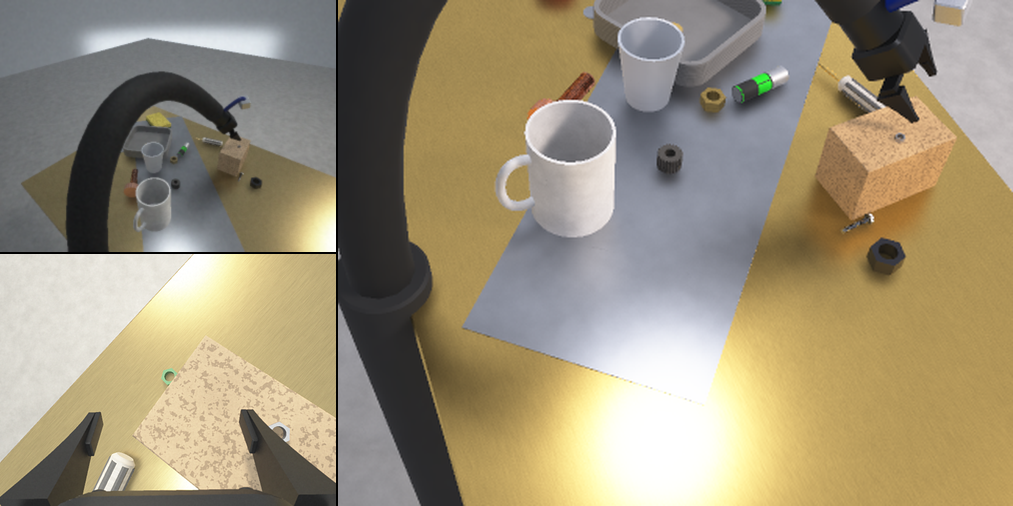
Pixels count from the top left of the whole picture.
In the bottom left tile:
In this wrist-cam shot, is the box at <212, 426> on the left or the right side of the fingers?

Right for the box at <212, 426>.

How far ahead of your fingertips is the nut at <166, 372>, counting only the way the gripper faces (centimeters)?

10cm along the approach axis.

